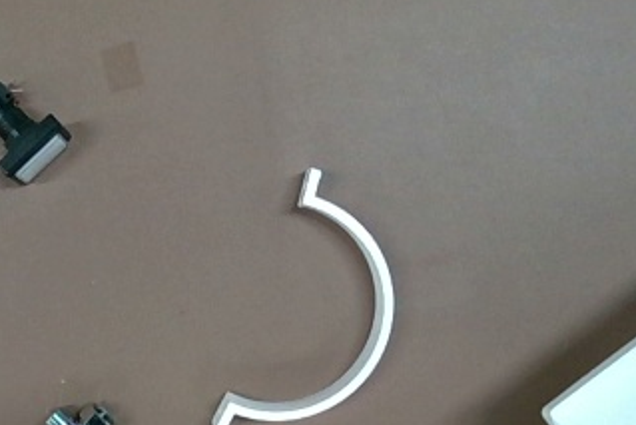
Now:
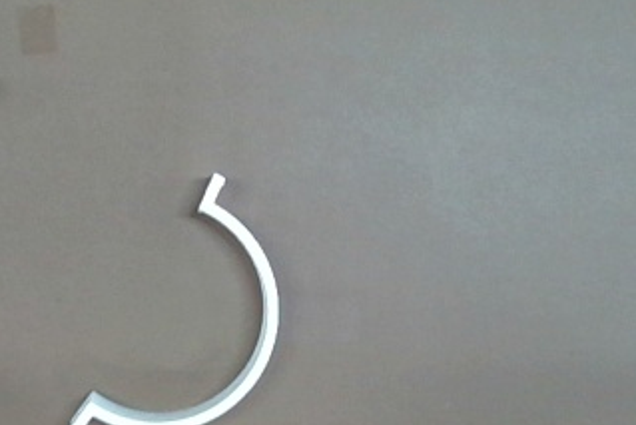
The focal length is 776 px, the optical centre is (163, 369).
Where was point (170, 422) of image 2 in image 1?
[305, 407]
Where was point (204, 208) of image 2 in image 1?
[305, 202]
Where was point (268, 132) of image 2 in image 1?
[352, 120]
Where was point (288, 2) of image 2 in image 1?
out of view
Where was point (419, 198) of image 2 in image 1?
[507, 154]
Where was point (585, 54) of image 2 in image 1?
out of view
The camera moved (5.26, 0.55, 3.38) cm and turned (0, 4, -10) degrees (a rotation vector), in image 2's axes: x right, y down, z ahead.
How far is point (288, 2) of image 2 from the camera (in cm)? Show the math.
Same point in image 1: out of view, so can't triangulate
Depth by eye: about 49.4 cm
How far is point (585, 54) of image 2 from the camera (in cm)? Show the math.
Same point in image 1: out of view, so can't triangulate
Depth by eye: about 50.4 cm
